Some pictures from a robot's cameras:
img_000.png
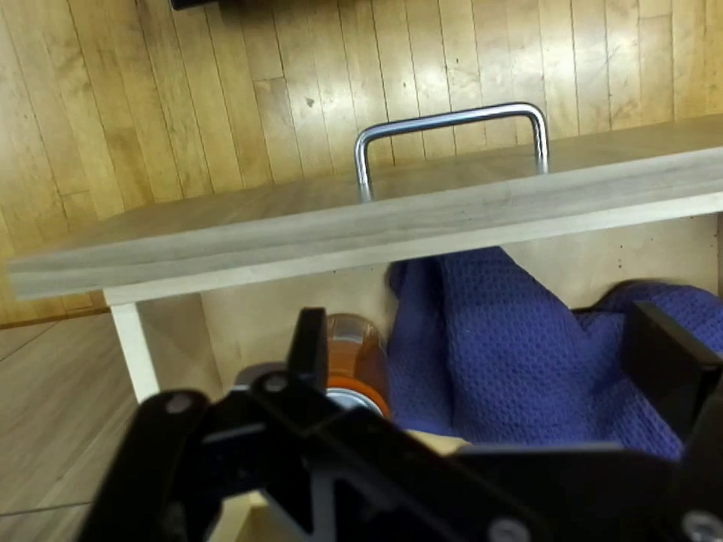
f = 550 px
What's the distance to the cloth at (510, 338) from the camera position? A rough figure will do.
It's 314 mm away.

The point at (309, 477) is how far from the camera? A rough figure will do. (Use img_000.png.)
Maybe 99 mm.

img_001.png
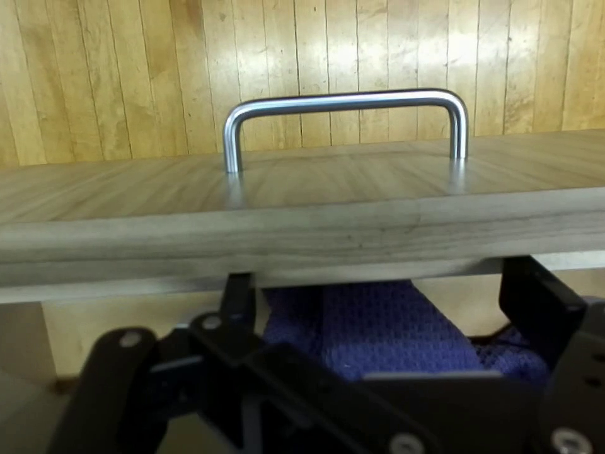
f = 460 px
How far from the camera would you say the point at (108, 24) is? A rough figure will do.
It's 884 mm away.

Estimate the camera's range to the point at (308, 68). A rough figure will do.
Looks like 917 mm.

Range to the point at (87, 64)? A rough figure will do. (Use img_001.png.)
That's 902 mm.

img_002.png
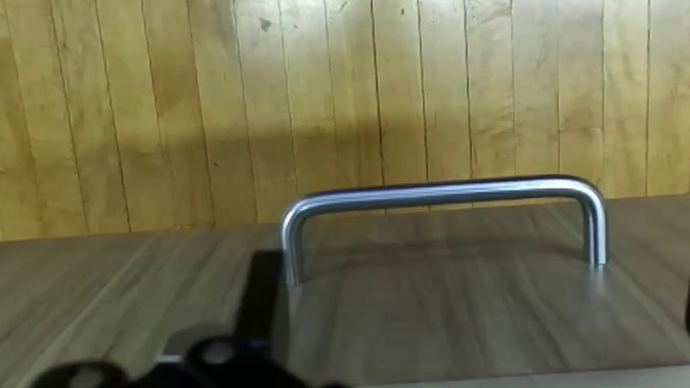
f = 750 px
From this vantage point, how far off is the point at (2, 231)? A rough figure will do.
It's 1041 mm away.

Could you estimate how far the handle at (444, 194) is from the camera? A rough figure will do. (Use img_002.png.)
About 247 mm from the camera.

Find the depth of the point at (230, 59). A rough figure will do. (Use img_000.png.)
1010 mm from the camera.

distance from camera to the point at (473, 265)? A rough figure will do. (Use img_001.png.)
149 mm from the camera.

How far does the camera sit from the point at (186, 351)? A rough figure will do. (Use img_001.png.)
The camera is 113 mm from the point at (186, 351).

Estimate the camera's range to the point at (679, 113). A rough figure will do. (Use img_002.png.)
Approximately 990 mm.

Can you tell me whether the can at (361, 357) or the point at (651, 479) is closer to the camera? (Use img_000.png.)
The point at (651, 479) is nearer.

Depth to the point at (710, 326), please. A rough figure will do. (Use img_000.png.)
That's 304 mm.

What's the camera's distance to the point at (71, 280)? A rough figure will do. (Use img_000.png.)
It's 250 mm away.

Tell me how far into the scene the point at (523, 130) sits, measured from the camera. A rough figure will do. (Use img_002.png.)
It's about 1000 mm away.

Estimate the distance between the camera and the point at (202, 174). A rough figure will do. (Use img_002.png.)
Looks like 1022 mm.

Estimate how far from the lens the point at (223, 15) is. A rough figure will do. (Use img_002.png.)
Depth: 973 mm.

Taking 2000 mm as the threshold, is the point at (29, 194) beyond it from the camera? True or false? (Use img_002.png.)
false

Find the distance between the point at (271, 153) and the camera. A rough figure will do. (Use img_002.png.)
Approximately 1014 mm.

